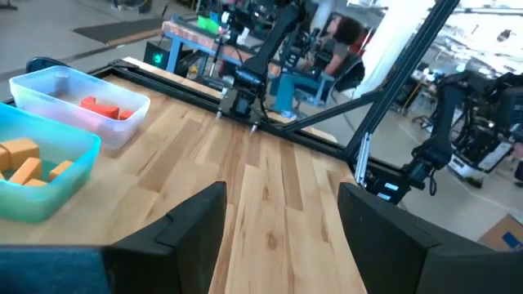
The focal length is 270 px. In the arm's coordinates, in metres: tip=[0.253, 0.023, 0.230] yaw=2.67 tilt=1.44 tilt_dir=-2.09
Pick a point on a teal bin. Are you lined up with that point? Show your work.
Teal bin: pixel (29, 203)
Spot straight below the gripper: below the image
Offset right in the image ~ -0.204 m
Offset up in the image ~ 0.133 m
Image right, in the arm's axes = (cos(yaw), sin(yaw)) = (cos(2.67), sin(2.67)) = (-0.891, 0.454)
Image up, in the arm's axes = (-sin(yaw), cos(yaw)) = (-0.454, -0.891)
Move = offset right * image right + offset up * image up = -0.204 * (-0.891, 0.454) + 0.133 * (-0.454, -0.891) = (0.121, -0.211) m
Target = tip + move = (0.253, 0.023) + (0.121, -0.211) = (0.374, -0.188) m
Distance to move = sqrt(0.121**2 + (-0.211)**2) = 0.243 m
Lined up (within 0.02 m)? 0.243 >= 0.02, so no
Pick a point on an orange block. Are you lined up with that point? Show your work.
Orange block: pixel (29, 171)
Spot straight below the gripper: below the image
Offset right in the image ~ -0.244 m
Offset up in the image ~ 0.189 m
Image right, in the arm's axes = (cos(yaw), sin(yaw)) = (cos(2.67), sin(2.67)) = (-0.891, 0.454)
Image up, in the arm's axes = (-sin(yaw), cos(yaw)) = (-0.454, -0.891)
Move = offset right * image right + offset up * image up = -0.244 * (-0.891, 0.454) + 0.189 * (-0.454, -0.891) = (0.132, -0.279) m
Target = tip + move = (0.253, 0.023) + (0.132, -0.279) = (0.385, -0.256) m
Distance to move = sqrt(0.132**2 + (-0.279)**2) = 0.309 m
Lined up (within 0.02 m)? 0.309 >= 0.02, so no
